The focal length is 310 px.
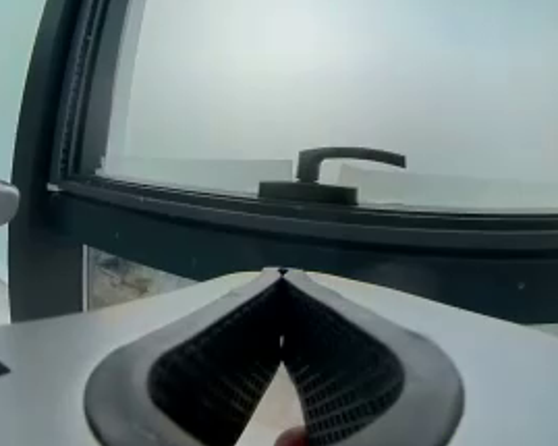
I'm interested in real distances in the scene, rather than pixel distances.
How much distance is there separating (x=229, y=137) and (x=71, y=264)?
1.292ft

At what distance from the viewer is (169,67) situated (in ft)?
1.46

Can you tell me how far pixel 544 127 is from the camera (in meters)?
0.29

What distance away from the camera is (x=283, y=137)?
15.64 inches

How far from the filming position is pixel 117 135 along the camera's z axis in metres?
0.49

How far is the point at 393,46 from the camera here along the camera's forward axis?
0.33 metres

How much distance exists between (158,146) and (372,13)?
375 mm

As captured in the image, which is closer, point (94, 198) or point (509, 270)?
point (509, 270)

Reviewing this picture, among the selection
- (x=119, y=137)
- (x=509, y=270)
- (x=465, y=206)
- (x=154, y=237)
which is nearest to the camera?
(x=509, y=270)

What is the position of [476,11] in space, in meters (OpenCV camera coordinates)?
(0.255, -0.247, 0.290)

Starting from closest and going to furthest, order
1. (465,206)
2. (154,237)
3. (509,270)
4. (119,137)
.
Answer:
1. (509,270)
2. (465,206)
3. (154,237)
4. (119,137)

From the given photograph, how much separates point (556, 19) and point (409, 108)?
0.776 feet

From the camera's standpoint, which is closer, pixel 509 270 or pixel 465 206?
pixel 509 270

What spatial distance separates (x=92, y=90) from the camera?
0.45 m

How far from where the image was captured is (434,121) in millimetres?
333

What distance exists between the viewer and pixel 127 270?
1.782 feet

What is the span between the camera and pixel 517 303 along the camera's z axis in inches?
10.96

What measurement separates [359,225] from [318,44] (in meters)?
0.24

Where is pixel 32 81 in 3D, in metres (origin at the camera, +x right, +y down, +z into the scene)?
(-0.430, -0.209, 0.416)

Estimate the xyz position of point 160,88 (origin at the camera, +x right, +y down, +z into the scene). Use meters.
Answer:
(-0.195, -0.208, 0.454)

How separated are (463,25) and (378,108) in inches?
6.16

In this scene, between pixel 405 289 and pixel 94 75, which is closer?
pixel 405 289

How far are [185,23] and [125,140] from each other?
22.3 centimetres
